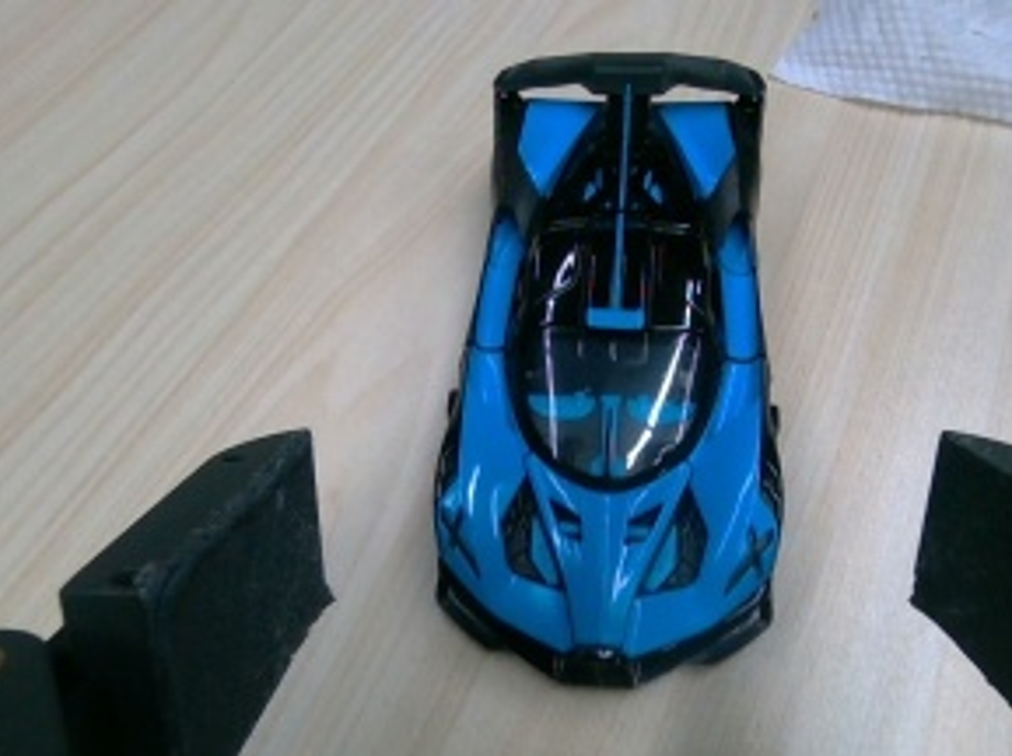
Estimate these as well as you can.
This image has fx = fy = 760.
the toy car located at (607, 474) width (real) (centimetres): 6.2
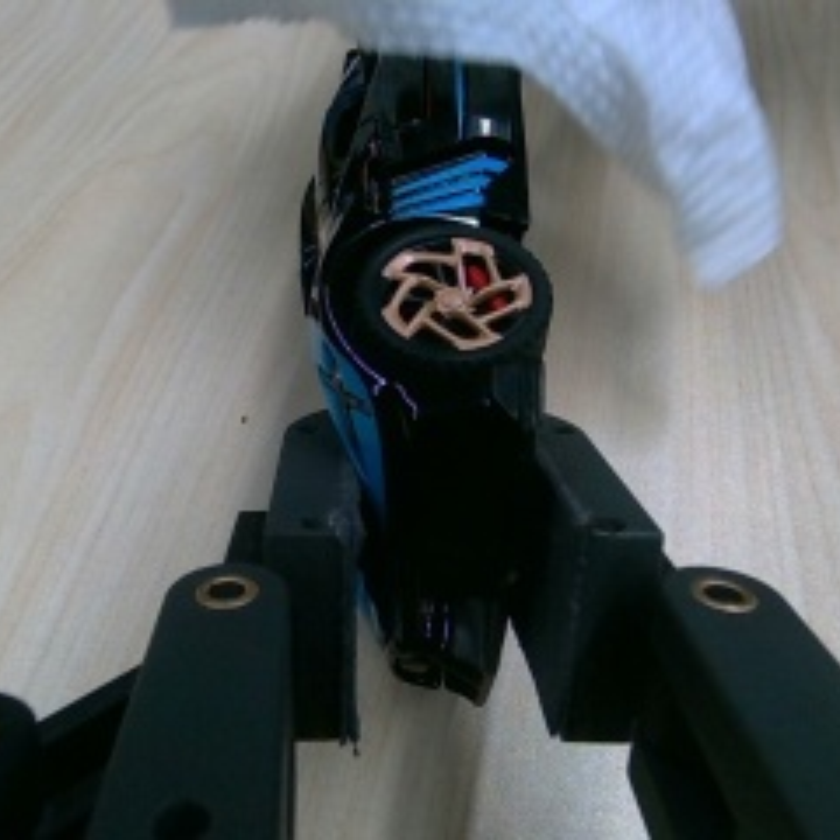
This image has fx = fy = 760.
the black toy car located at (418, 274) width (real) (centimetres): 2.2
